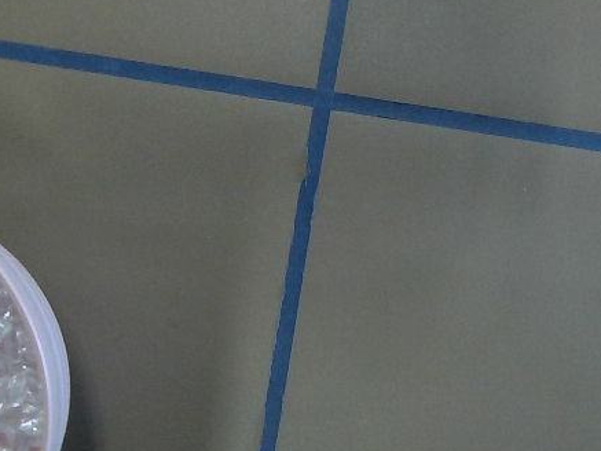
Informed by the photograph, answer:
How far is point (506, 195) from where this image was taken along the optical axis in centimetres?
35.7

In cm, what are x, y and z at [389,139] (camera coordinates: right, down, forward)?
(5.0, -4.8, 35.9)

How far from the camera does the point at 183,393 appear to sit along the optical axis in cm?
36.2

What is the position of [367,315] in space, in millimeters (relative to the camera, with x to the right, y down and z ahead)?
(38, 51, 359)

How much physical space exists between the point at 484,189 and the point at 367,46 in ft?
0.341

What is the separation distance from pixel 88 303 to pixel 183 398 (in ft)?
0.251

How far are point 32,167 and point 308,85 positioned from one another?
0.163m

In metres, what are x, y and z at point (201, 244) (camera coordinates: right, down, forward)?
(-0.056, 0.011, 0.362)

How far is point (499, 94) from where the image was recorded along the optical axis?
0.358 meters

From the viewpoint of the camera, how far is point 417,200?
359 mm

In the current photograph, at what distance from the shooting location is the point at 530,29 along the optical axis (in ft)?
1.173

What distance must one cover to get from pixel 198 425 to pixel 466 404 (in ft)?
0.503

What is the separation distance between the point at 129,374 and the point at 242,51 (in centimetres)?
19.4

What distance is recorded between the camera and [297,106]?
361 mm

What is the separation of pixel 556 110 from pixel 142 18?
0.239m

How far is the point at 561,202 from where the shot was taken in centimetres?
35.6

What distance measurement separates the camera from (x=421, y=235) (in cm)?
35.8

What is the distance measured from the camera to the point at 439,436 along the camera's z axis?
0.357 m
